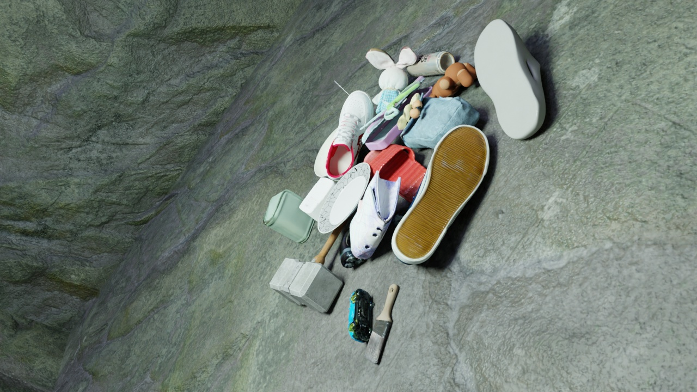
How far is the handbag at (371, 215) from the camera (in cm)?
101.3
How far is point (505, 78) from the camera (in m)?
0.897
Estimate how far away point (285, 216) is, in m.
1.299
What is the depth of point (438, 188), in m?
0.879
